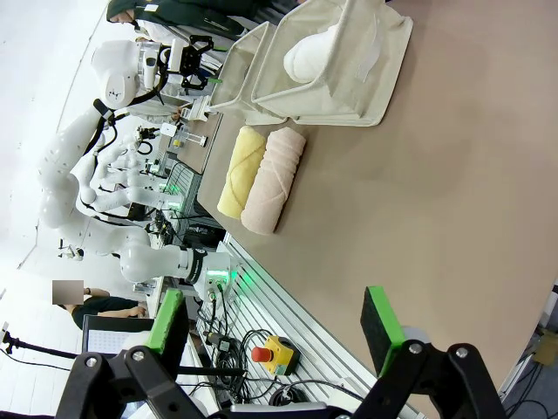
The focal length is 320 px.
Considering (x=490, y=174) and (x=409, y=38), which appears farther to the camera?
(x=409, y=38)

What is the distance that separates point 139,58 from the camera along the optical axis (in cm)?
64.5

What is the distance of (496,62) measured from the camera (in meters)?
0.30

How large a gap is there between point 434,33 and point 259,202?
1.436 ft

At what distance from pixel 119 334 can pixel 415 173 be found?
4.312 ft

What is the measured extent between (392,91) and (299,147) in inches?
8.67

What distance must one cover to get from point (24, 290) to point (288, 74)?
486.0cm

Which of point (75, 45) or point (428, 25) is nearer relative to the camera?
point (428, 25)

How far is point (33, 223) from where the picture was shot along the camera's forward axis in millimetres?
4322

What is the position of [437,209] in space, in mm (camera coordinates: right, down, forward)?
(190, -8, 352)

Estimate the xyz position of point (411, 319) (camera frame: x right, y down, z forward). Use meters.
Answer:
(0.158, 0.123, 0.345)

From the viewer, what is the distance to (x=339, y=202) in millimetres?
510

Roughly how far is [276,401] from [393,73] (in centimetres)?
74.7

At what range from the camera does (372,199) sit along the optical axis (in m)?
0.45

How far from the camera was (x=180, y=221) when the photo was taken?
207.9 cm

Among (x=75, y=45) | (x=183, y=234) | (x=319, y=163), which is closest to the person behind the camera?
(x=319, y=163)

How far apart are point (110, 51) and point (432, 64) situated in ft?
2.27

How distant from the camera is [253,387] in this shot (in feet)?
2.73

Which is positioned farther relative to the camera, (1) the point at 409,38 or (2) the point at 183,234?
(2) the point at 183,234

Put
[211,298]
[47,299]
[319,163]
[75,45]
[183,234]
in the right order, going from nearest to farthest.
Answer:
[319,163]
[211,298]
[183,234]
[47,299]
[75,45]

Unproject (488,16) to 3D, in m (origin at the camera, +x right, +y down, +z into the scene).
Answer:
(0.290, -0.277, 0.307)

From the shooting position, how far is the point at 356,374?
563 mm

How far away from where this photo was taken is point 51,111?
4.17 meters
